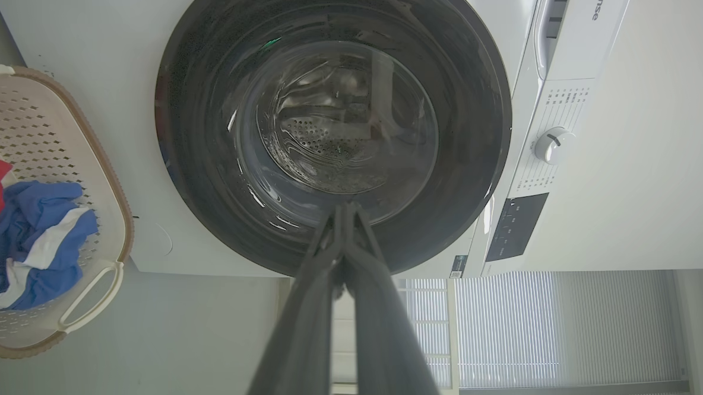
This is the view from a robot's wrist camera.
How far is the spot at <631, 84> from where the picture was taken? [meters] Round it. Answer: 0.41
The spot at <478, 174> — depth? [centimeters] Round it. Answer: 43
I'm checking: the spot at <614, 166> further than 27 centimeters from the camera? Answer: yes
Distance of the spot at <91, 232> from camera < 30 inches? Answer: yes
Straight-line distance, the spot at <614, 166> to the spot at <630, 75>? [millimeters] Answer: 164
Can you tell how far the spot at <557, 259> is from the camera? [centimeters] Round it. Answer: 63
